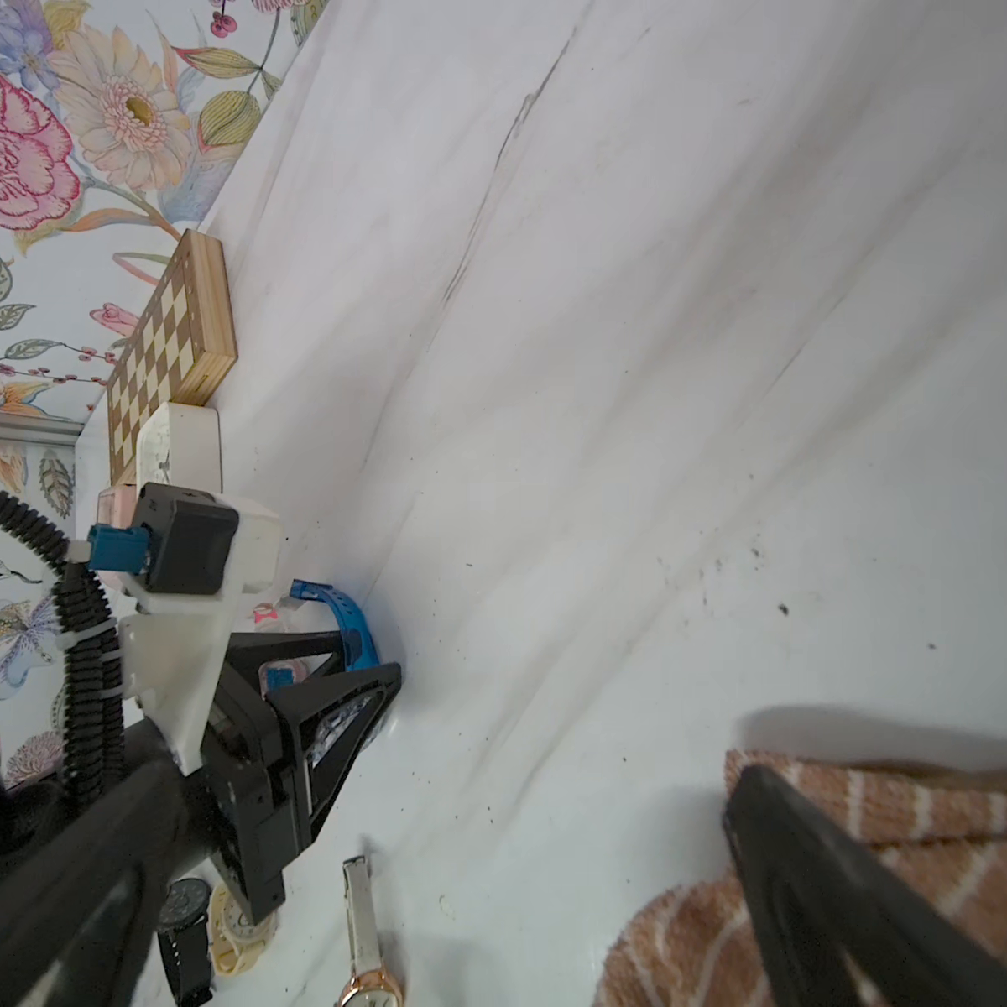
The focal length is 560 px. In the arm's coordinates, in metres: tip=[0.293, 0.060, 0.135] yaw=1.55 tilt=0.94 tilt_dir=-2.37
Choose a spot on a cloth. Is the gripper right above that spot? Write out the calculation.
Cloth: at (969, 837)
Going straight down, the gripper lands at: (721, 693)
Gap right in the picture ≈ 0.057 m
Gap up in the picture ≈ -0.020 m
Picture right, in the arm's axes = (cos(yaw), sin(yaw)) = (cos(1.55), sin(1.55)) = (0.021, 1.000)
Picture up, in the arm's axes = (-sin(yaw), cos(yaw)) = (-1.000, 0.021)
Move = gap right × picture right + gap up × picture up = 0.057 × (0.021, 1.000) + (-0.020) × (-1.000, 0.021) = (0.021, 0.057) m
Target = tip + move = (0.293, 0.060) + (0.021, 0.057) = (0.314, 0.117) m
Length of the move = √(0.021² + 0.057²) = 0.061 m
Lined up (within 0.02 m)? 0.061 ≥ 0.02, so no
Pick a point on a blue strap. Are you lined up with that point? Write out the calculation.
Blue strap: at (351, 615)
Going straight down, the gripper lands at: (721, 693)
Gap right in the picture ≈ -0.188 m
Gap up in the picture ≈ 0.013 m
Picture right, in the arm's axes = (cos(yaw), sin(yaw)) = (cos(1.55), sin(1.55)) = (0.021, 1.000)
Picture up, in the arm's axes = (-sin(yaw), cos(yaw)) = (-1.000, 0.021)
Move = gap right × picture right + gap up × picture up = -0.188 × (0.021, 1.000) + 0.013 × (-1.000, 0.021) = (-0.017, -0.188) m
Target = tip + move = (0.293, 0.060) + (-0.017, -0.188) = (0.276, -0.128) m
Length of the move = √((-0.017)² + (-0.188)²) = 0.189 m
Lined up (within 0.02 m)? 0.189 ≥ 0.02, so no
